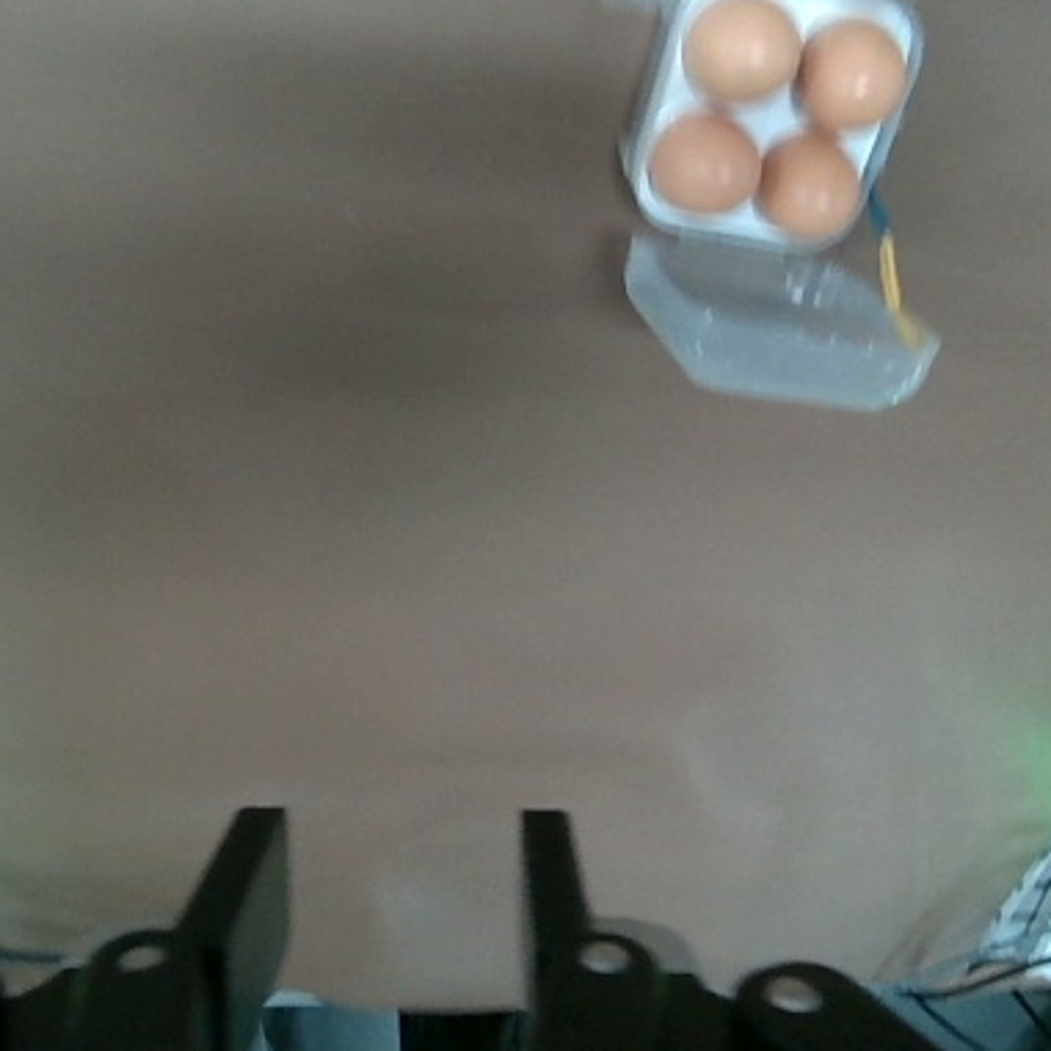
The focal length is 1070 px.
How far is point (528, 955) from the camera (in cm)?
12.9
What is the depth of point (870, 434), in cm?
55.9
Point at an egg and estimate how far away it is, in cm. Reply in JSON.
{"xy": [740, 53], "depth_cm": 40.1}
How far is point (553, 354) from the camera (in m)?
0.507
